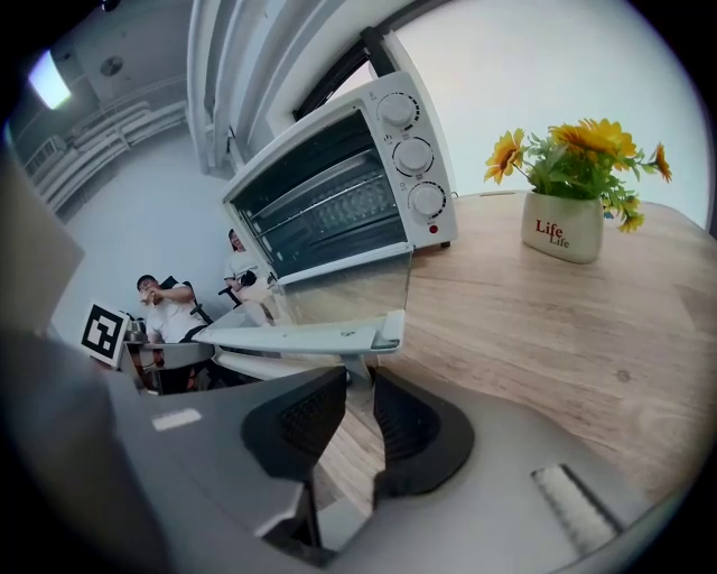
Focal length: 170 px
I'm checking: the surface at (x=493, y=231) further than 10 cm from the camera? Yes
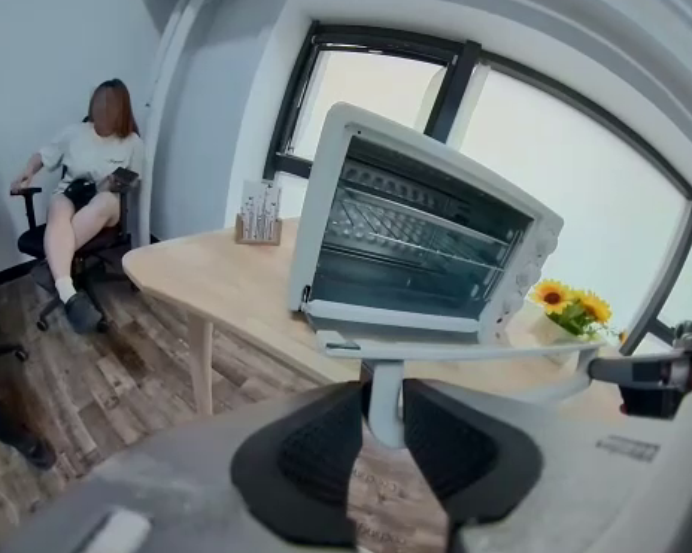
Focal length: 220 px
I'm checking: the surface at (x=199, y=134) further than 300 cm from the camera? No
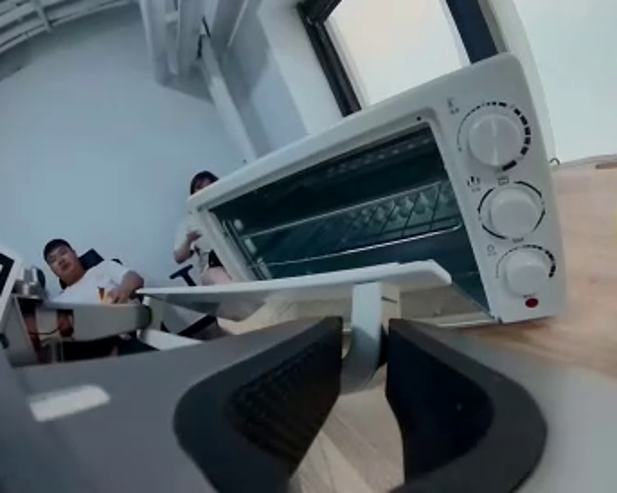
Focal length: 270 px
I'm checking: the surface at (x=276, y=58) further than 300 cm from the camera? No
